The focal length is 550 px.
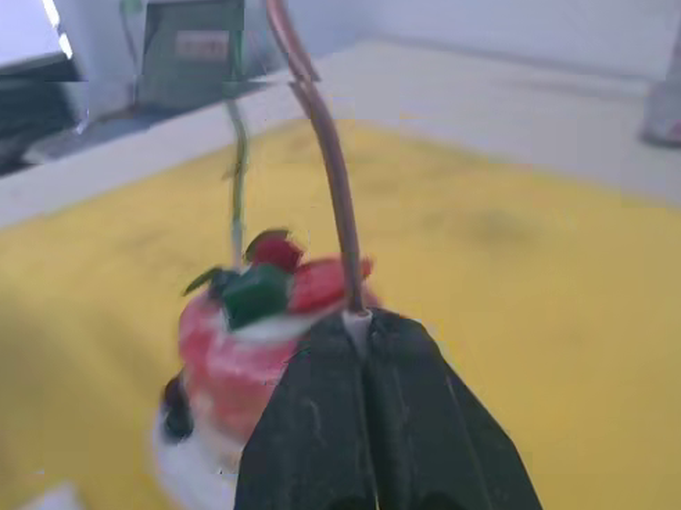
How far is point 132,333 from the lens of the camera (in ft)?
1.030

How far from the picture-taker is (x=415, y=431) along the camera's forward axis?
6.6 centimetres

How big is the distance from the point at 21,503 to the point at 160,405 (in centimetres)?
6.8

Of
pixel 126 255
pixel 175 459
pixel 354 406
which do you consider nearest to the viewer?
pixel 354 406

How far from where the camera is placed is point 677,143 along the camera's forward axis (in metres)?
0.505

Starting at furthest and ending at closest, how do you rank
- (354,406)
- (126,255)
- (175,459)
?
(126,255) → (175,459) → (354,406)

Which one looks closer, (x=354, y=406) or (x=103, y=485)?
(x=354, y=406)

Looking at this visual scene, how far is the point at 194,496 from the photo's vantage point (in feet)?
0.686

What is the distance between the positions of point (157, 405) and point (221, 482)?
73 millimetres

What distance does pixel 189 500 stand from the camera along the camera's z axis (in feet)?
0.689

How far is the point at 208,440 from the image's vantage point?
0.699ft

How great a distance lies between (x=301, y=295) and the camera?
193 millimetres

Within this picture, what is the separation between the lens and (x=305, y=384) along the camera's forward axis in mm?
74

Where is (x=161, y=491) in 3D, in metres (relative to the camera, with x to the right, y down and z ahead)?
(-0.075, 0.099, 0.223)

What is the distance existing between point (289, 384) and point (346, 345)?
0.012 meters

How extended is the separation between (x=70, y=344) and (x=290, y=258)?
180mm

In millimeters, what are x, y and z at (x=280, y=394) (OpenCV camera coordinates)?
(-8, 19, 74)

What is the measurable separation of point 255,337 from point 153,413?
105 mm

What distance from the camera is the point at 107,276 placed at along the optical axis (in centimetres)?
37.3

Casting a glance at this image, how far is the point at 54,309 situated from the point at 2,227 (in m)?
0.172

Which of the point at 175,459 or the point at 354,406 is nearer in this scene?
the point at 354,406

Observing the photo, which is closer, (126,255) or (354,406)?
(354,406)

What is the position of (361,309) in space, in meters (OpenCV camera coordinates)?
(0.003, 0.010, 0.097)
